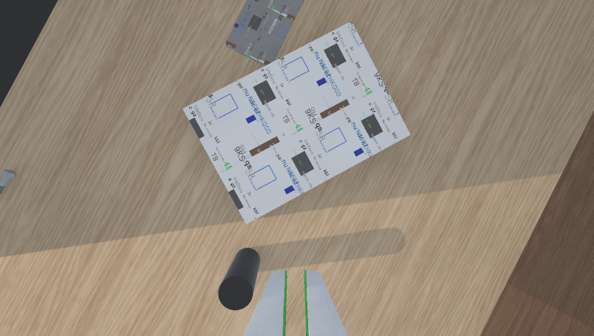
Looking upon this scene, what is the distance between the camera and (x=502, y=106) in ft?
1.034

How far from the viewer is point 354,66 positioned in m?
0.283

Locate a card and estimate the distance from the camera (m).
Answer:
(263,28), 0.299 m

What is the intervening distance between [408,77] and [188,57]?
238 millimetres

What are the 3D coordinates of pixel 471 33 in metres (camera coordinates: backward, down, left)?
(-0.312, -0.150, -0.194)

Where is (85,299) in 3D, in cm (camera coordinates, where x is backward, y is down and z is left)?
(-29.3, 13.7, 22.1)

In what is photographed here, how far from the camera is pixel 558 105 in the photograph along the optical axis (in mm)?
319

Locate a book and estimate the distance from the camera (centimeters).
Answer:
[297, 122], 28.1 centimeters

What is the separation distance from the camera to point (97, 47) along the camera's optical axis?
11.45 inches

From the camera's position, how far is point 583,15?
12.56 inches

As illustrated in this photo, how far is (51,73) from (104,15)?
8.1cm

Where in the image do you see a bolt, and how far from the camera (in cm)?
(6, 178), 28.1 cm

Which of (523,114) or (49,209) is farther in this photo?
(523,114)

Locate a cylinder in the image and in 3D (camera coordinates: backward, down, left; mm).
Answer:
(239,280), at (-225, 90, 46)

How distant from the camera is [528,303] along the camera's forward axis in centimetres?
103.2

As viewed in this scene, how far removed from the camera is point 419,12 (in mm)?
309

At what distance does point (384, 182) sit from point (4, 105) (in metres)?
0.404

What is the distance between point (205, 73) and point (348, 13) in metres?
0.167

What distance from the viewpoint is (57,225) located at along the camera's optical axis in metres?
0.291

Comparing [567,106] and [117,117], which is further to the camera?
[567,106]
